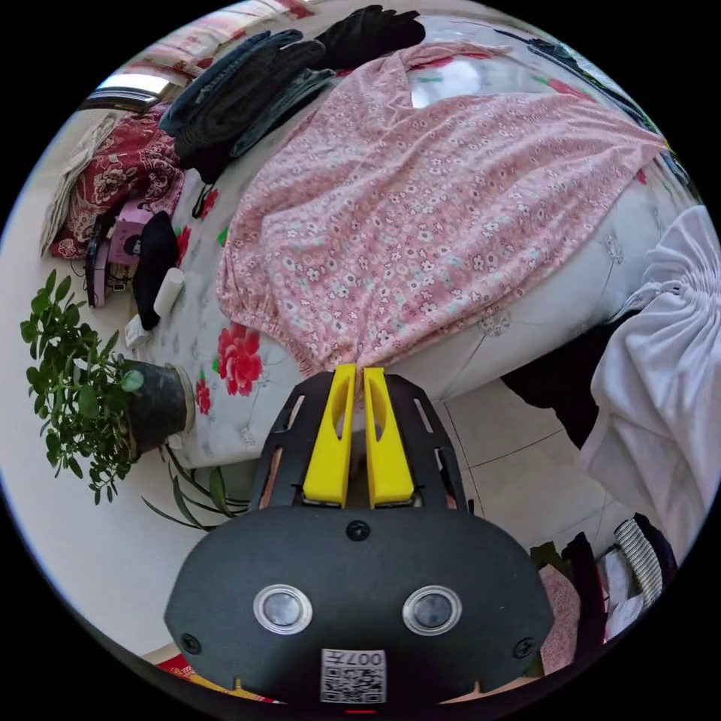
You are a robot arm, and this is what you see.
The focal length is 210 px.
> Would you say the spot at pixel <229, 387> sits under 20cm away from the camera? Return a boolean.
False
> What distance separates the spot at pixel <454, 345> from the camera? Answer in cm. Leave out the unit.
19.1
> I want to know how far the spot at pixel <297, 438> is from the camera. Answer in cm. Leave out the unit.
7.7
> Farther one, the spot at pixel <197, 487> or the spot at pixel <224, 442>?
spot at pixel <197, 487>
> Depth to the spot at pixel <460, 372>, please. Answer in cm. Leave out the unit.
19.5
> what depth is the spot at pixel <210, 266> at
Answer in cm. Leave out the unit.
35.7
